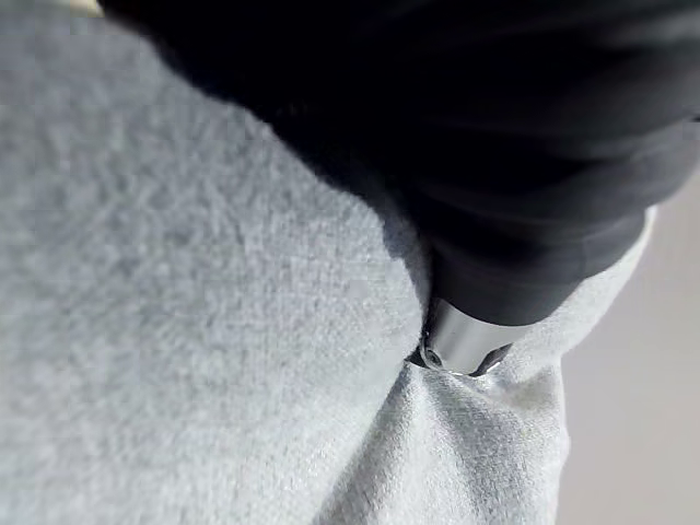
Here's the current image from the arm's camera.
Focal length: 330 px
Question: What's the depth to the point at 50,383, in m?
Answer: It's roughly 0.046 m from the lens.

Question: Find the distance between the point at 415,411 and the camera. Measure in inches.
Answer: 3.6 in.

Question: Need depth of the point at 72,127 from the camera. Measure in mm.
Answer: Looks like 45 mm.

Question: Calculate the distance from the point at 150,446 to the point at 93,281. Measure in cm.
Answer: Close to 2.8 cm.

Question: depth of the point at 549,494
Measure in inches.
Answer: 3.9 in.

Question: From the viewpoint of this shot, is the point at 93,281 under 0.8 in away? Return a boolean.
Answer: False

